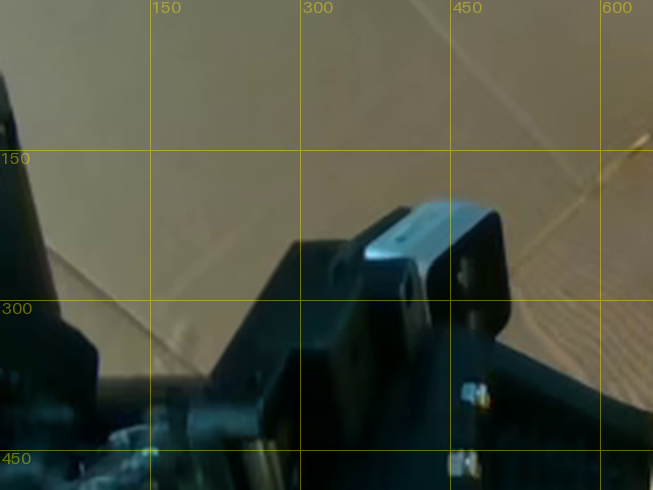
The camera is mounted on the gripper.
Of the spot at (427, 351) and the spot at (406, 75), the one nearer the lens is the spot at (427, 351).
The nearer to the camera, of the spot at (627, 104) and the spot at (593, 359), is the spot at (593, 359).
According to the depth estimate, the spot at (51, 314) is 20 cm from the camera.
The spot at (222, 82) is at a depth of 77 cm.
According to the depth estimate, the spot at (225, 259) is 81 cm from the camera.
